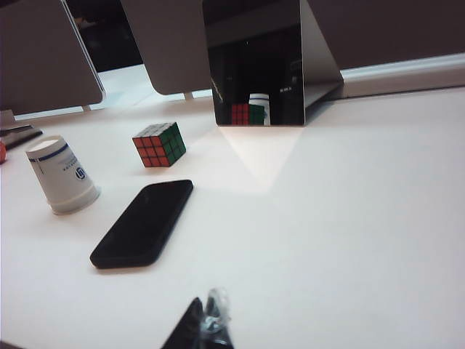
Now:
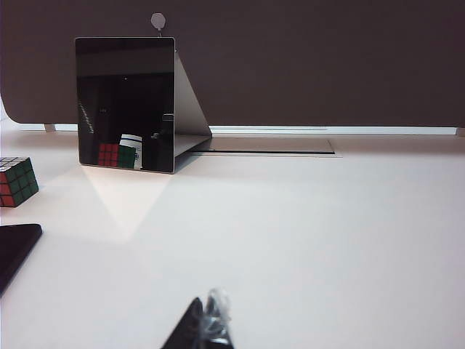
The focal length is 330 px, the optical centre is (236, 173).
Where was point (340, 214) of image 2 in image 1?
out of view
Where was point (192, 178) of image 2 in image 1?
[325, 129]
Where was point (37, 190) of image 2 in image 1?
[185, 151]
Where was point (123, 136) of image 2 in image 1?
[251, 96]
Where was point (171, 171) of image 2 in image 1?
[302, 124]
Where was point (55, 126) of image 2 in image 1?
[193, 93]
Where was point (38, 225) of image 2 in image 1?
[190, 181]
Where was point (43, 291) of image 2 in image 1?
[200, 237]
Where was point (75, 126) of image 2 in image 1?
[210, 91]
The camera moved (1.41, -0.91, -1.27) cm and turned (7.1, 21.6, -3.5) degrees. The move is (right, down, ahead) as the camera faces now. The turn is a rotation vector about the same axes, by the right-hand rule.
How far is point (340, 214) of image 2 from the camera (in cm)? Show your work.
Same point in image 1: out of view, so can't triangulate
Depth ≈ 46.0 cm
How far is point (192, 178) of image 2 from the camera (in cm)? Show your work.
Same point in image 1: (325, 129)
Lens distortion: small
Without the rotation = (325, 129) rotated by (-7.1, -21.6, 3.5) degrees = (199, 173)
Shift in x = 199 - 192 = 7 px, too small to triangulate
Depth ≈ 57.4 cm
